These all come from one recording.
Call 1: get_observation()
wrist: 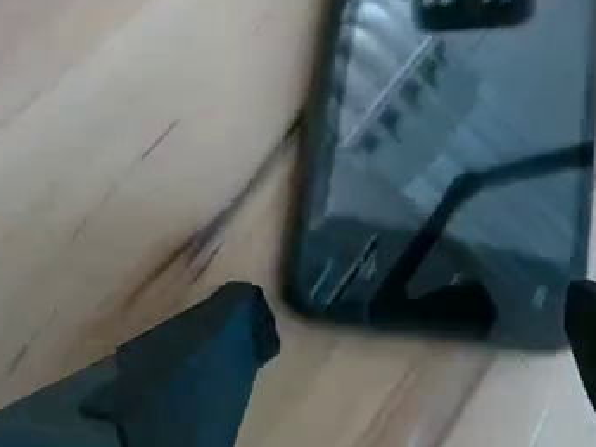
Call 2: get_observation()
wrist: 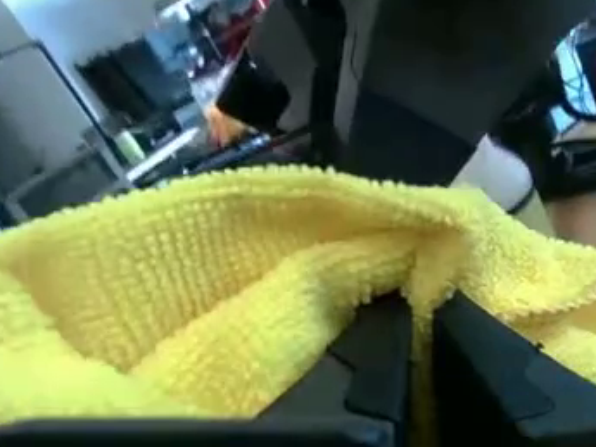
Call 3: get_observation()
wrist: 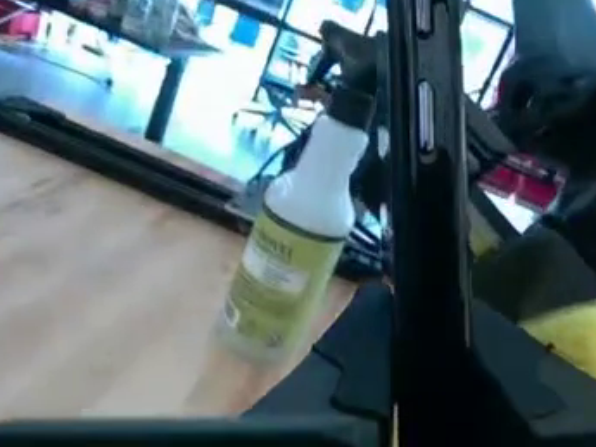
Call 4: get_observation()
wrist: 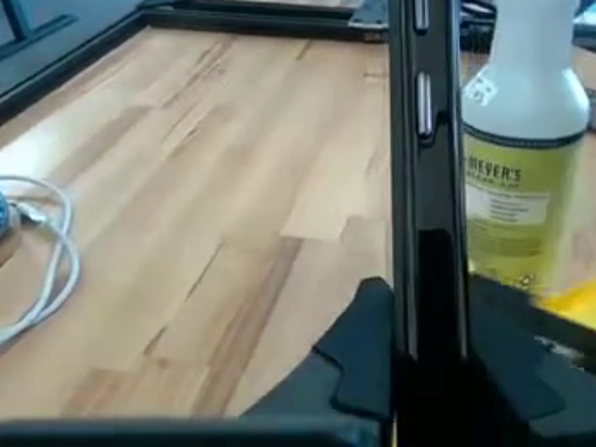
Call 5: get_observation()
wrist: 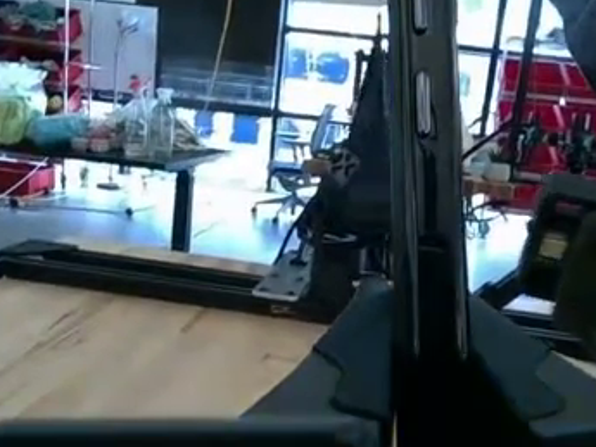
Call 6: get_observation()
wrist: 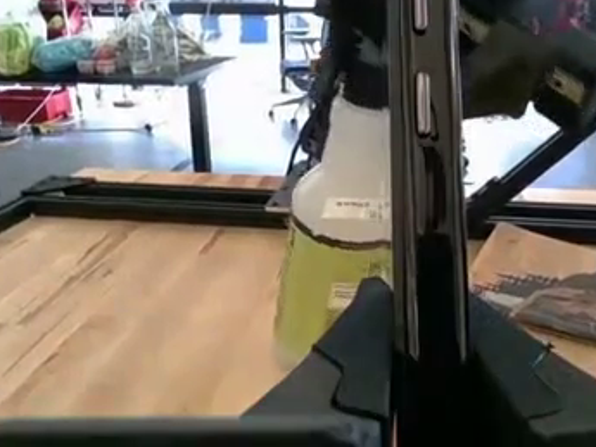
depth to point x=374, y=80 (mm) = 346
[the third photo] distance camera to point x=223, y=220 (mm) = 652
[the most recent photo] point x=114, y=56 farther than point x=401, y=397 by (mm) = 2120
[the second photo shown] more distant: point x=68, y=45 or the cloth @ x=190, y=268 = point x=68, y=45
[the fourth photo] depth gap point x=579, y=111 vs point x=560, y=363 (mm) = 214
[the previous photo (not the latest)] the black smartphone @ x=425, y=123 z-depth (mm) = 78
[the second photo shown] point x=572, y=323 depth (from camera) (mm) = 99
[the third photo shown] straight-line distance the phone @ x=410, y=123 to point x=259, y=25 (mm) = 4143
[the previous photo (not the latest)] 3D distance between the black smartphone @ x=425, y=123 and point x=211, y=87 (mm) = 4126
